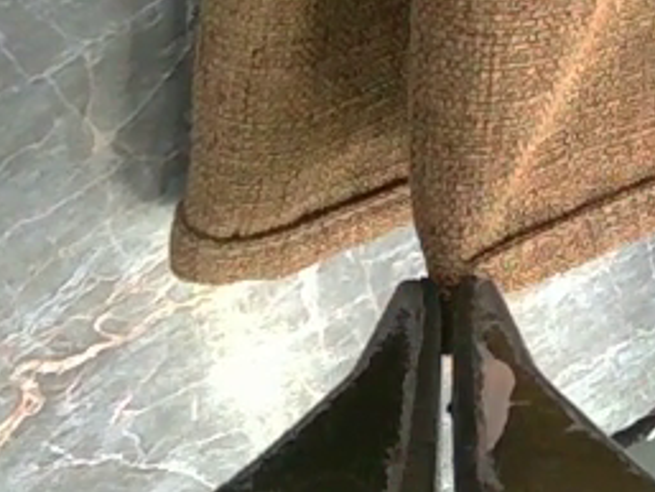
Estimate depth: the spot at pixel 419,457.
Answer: ~90 mm
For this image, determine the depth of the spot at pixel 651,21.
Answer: ~164 mm
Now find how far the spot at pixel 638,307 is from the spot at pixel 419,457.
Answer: ~178 mm
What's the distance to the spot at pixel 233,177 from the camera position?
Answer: ~160 mm
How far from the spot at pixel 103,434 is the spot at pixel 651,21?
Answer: ~114 mm
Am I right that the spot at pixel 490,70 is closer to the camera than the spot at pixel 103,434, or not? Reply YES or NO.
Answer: YES
